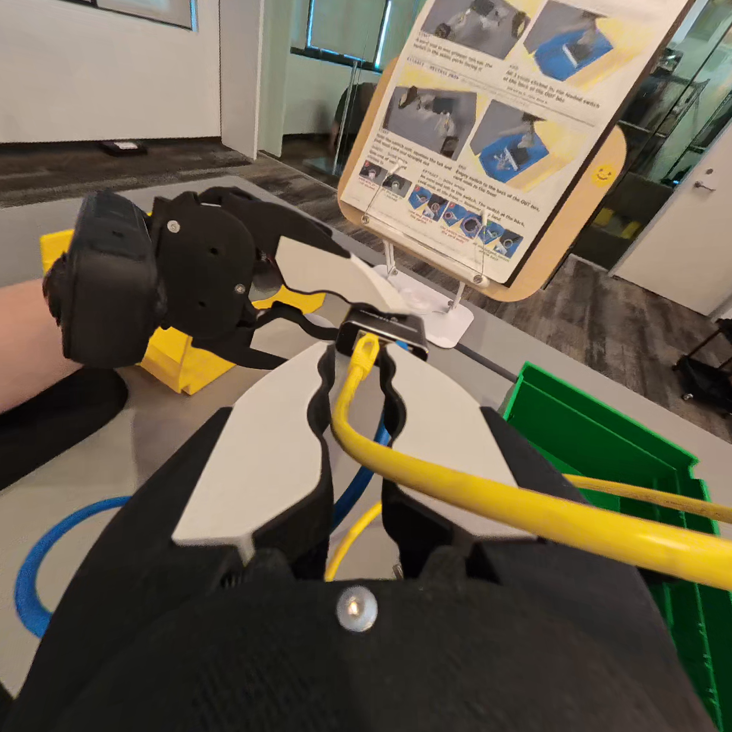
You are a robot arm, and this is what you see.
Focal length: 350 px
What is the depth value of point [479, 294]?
7.9 feet
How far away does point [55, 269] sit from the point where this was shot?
0.4 feet
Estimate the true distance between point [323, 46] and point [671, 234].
13.1 feet
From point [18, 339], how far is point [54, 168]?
8.8 feet
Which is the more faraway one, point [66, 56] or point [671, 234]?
point [671, 234]
